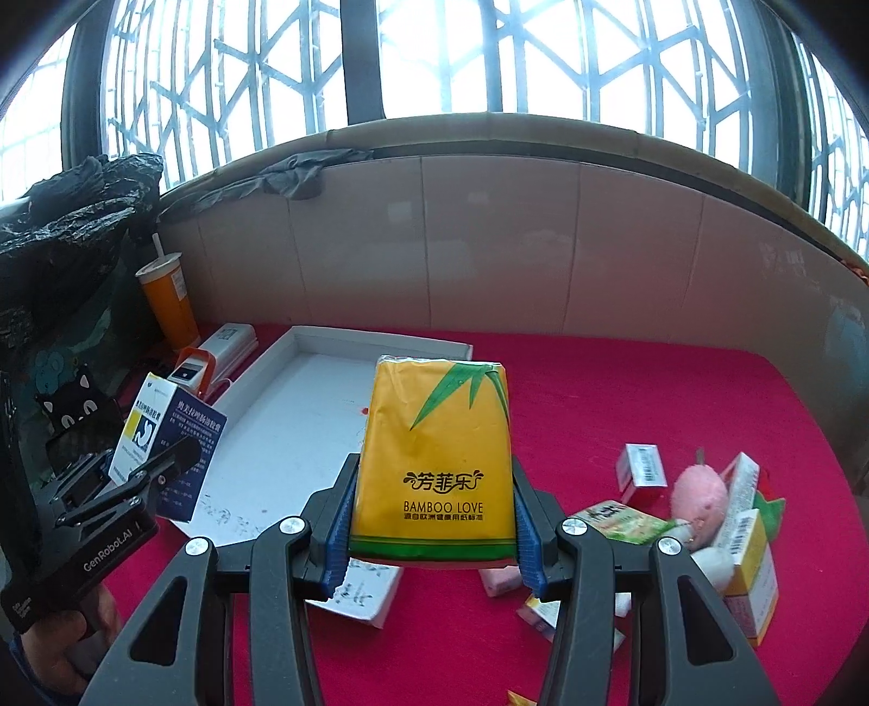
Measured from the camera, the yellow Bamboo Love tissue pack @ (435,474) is 9.3 cm away.
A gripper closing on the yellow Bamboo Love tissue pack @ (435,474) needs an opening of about 4.5 cm.
